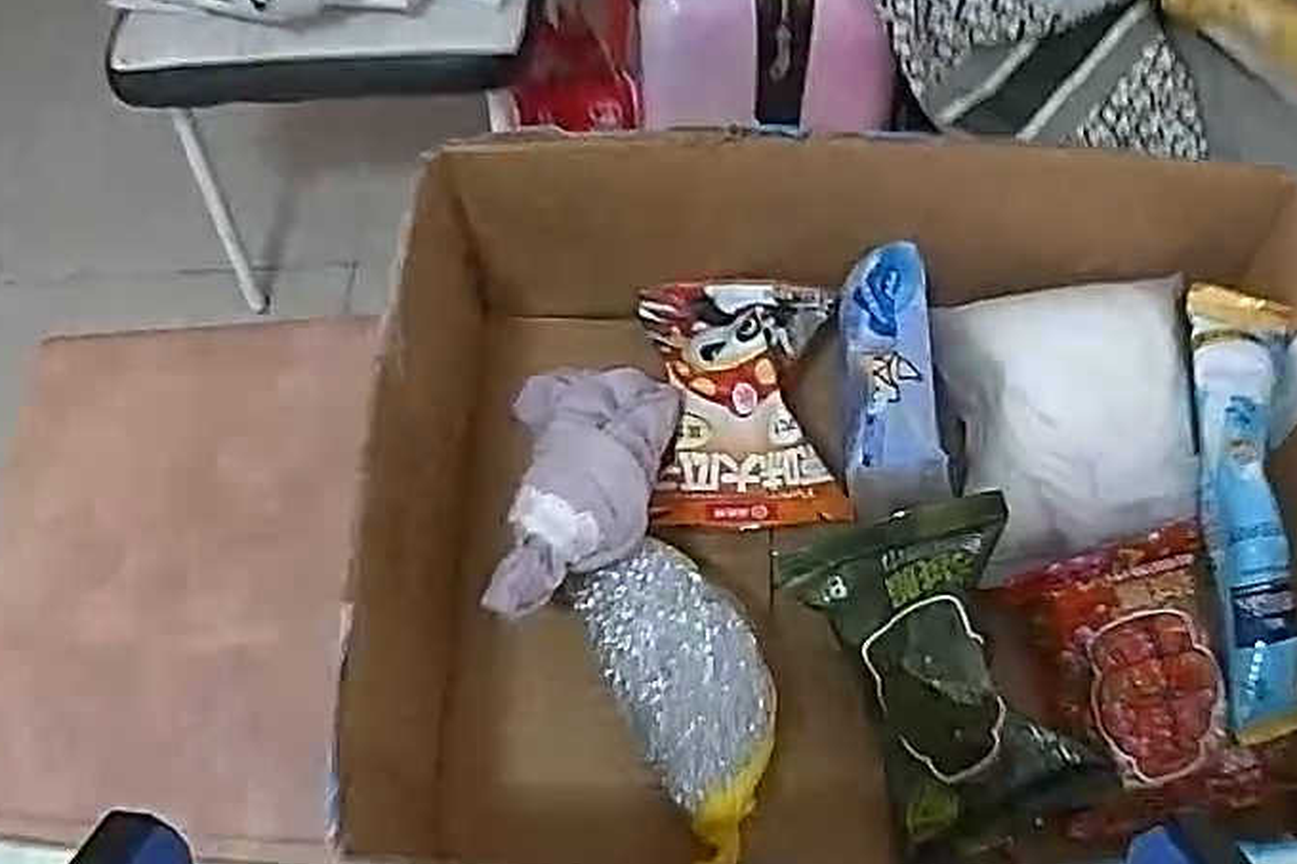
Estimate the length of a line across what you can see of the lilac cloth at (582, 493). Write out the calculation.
Physical span ≈ 4.3 cm
Edge pixels: (520, 483), (650, 504)
Span in pixels = √((650 − 520)² + (504 − 483)²) = 132 px
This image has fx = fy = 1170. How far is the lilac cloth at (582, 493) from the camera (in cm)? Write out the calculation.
Distance = focal length × physical span ÷ span in pixels = 1170 × 4.3 ÷ 132 = 38.1 cm
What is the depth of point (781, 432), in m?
0.43
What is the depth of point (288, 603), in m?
0.45
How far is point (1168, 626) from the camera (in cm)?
38.6
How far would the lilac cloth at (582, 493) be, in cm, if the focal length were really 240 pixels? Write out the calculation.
Distance = focal length × physical span ÷ span in pixels = 240 × 4.3 ÷ 132 = 7.8 cm
